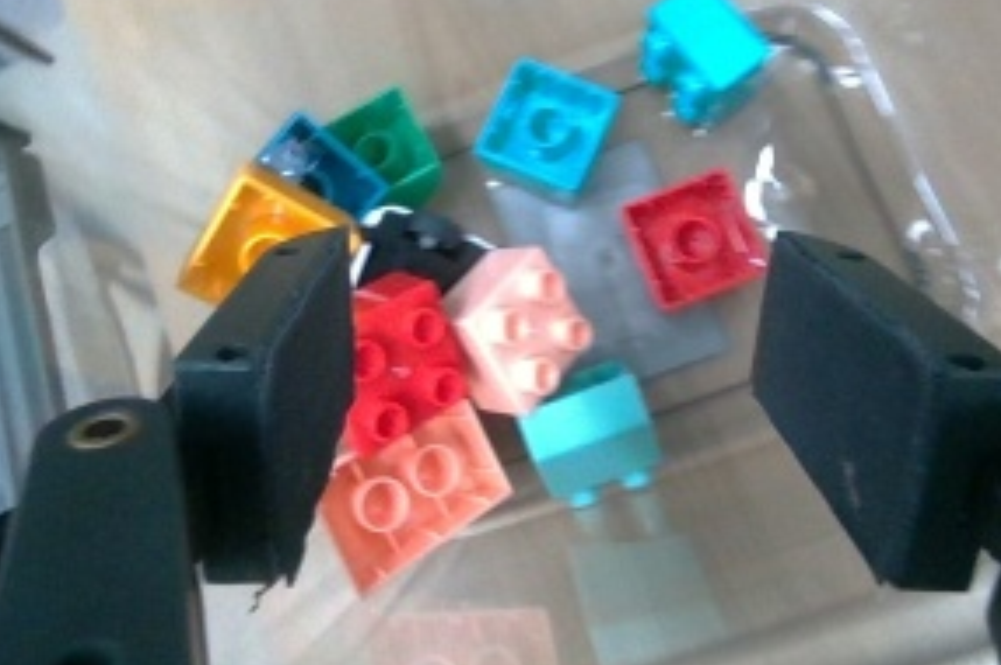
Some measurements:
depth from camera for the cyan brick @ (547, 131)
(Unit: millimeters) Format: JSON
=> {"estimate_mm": 228}
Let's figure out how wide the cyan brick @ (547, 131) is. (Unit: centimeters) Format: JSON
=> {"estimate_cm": 3}
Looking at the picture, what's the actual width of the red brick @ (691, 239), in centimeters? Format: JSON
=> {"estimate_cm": 3}
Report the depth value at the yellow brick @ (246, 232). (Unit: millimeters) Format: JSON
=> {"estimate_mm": 181}
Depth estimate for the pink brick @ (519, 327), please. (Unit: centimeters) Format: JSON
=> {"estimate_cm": 19}
